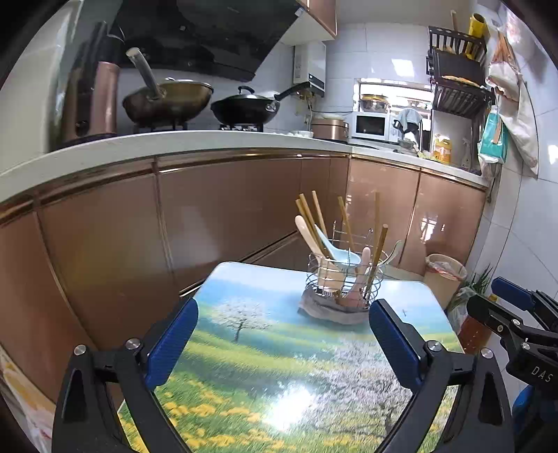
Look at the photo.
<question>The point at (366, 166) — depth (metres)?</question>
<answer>Approximately 1.190 metres</answer>
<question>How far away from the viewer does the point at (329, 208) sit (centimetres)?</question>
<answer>Approximately 114.6 centimetres</answer>
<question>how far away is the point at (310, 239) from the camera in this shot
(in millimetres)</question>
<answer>Approximately 381 millimetres</answer>
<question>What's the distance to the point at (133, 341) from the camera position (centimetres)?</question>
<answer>Approximately 6.3 centimetres</answer>
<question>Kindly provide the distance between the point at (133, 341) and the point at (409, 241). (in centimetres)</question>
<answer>Approximately 139.1 centimetres</answer>
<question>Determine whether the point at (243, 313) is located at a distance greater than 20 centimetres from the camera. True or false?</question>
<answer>True</answer>
